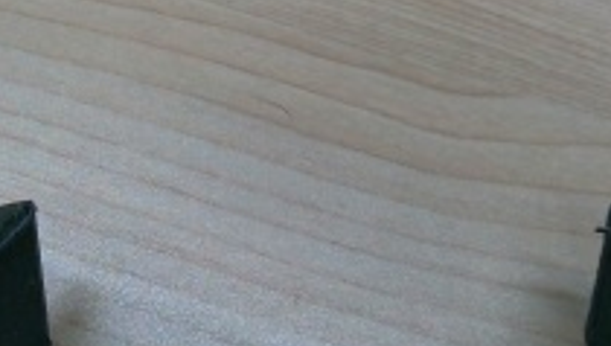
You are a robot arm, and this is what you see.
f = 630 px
> Is pixel (199, 135) less than 50mm out from the lens?
No
> Is pixel (545, 303) less than 200mm out from the lens?
Yes
> Is pixel (525, 152) less than 50mm out from the lens?
No
